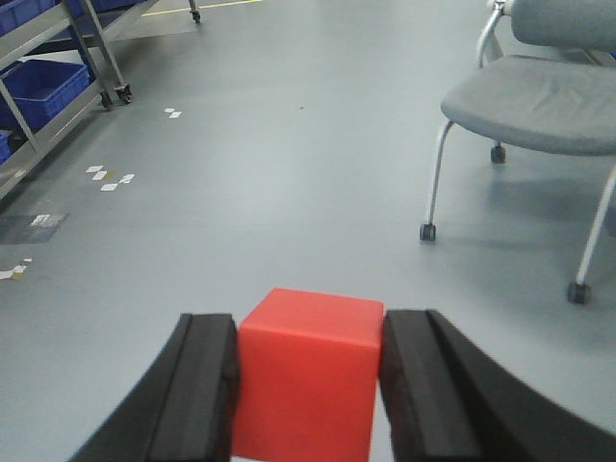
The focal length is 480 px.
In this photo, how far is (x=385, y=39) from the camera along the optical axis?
3.289 meters

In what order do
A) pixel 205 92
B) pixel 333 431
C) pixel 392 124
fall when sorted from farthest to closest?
pixel 205 92, pixel 392 124, pixel 333 431

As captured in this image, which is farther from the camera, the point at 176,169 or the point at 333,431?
the point at 176,169

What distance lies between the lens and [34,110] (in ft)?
7.395

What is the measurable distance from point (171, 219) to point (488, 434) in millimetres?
1787

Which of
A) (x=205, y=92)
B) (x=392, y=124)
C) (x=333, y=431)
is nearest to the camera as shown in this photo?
(x=333, y=431)

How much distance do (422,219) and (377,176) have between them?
0.361 meters

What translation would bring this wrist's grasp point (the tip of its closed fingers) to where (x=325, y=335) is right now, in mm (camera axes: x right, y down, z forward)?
(4, -4, -15)

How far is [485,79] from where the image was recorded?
1.472 meters

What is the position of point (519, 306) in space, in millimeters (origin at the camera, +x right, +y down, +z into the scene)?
(557, 237, 1272)

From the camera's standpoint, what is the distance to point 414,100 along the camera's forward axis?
2404 mm

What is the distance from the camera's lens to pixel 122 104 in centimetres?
277.4

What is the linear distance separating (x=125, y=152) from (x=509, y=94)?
175.7cm

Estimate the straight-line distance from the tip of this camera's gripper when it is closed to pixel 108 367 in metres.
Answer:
1.316

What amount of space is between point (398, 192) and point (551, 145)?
615 mm

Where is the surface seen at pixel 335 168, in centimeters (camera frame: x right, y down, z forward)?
(11.0, -19.7, 194.0)

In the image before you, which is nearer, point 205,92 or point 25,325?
point 25,325

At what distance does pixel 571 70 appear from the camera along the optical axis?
1.463 meters

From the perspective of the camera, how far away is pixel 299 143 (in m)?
2.197

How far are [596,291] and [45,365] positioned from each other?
1511mm

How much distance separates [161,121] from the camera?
8.560 ft

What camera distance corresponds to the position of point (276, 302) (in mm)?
126

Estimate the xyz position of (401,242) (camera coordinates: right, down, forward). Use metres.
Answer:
(0.293, 0.078, 1.499)

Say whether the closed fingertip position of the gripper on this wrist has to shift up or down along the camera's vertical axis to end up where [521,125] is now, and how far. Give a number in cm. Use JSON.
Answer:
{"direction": "up", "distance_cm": 26.8}

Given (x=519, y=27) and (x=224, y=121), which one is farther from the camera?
(x=224, y=121)

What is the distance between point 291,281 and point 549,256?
2.477ft

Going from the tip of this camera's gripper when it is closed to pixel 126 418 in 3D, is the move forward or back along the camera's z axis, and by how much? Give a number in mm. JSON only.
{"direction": "back", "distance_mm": 40}
